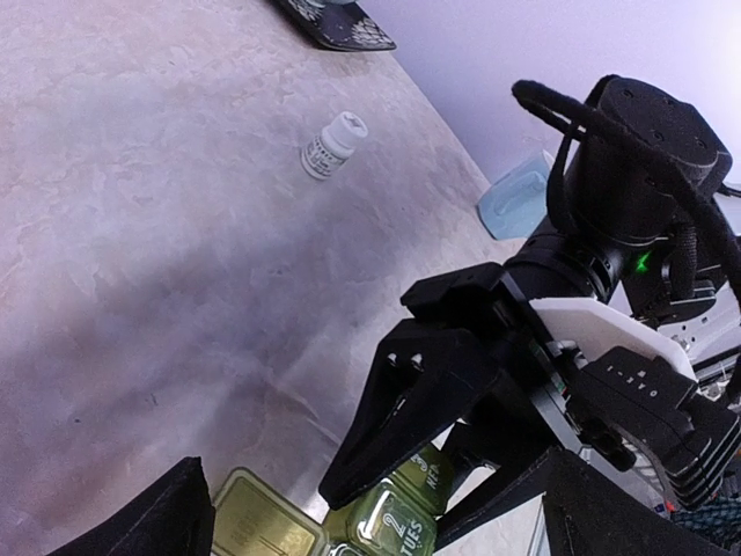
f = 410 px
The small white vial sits 24.0 cm from the gripper's fingertips.
